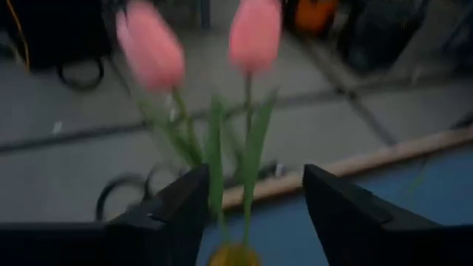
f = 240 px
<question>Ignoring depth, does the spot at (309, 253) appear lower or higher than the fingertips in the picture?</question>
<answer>lower</answer>
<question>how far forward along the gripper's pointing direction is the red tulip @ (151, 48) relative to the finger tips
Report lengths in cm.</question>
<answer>around 4.0 cm</answer>
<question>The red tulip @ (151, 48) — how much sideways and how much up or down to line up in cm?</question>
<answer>5.7 cm left, 5.6 cm up</answer>
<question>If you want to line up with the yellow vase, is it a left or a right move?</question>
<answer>left</answer>
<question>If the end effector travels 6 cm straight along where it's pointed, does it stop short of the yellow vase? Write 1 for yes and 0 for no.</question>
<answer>1</answer>
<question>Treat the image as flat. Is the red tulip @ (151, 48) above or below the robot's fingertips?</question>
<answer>above</answer>
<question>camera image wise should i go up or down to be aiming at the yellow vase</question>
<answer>down</answer>
